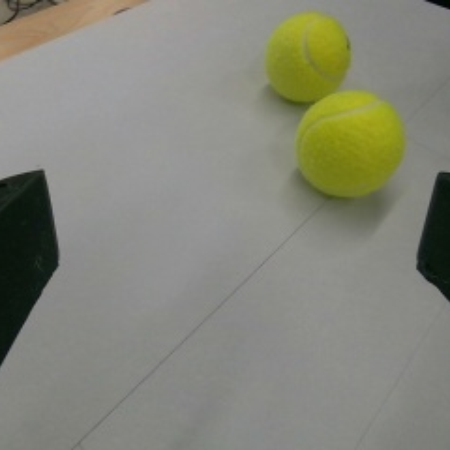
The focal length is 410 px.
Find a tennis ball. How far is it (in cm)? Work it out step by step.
Pixel: (351, 135)
Opposite edges: (297, 144), (404, 144)
Size in the image = 404 - 297 = 107 px
Real size: about 6.2 cm
Depth = focal length * real size / size in the image = 410 * 6.2 / 107 = 23.8 cm
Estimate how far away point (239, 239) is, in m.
0.251
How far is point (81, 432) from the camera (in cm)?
18.0
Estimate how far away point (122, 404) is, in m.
0.189
